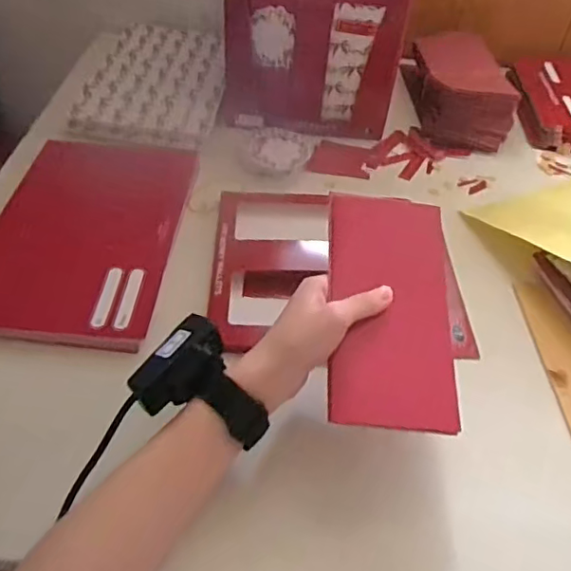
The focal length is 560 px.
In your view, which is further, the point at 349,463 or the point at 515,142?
the point at 515,142

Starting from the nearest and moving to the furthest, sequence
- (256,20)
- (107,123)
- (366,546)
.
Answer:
1. (366,546)
2. (256,20)
3. (107,123)

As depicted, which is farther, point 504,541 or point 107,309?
point 107,309

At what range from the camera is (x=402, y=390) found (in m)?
0.387

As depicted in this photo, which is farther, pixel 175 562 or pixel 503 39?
pixel 503 39

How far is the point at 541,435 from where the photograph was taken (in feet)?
1.466

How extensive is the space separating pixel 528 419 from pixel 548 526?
8.0cm

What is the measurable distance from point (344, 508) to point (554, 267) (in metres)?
0.309

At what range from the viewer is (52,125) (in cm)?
65.2

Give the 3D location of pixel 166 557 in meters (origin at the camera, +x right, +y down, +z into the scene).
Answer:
(-0.073, 0.165, 0.357)

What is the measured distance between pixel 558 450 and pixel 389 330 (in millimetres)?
165

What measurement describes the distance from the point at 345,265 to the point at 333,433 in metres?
0.133

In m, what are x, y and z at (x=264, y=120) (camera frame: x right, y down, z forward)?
(-0.027, -0.207, 0.679)

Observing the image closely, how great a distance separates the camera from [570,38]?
0.830 m

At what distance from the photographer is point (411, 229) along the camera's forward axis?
0.429 metres

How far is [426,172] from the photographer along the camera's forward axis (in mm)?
659

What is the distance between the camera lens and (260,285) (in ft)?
1.743

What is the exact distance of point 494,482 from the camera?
426 mm

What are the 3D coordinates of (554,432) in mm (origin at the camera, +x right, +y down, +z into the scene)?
(209, 112, 447)

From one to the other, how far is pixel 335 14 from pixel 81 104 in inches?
12.95

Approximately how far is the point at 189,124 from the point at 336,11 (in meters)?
0.215

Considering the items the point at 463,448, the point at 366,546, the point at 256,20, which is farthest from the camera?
the point at 256,20

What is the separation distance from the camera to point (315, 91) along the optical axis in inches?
25.90
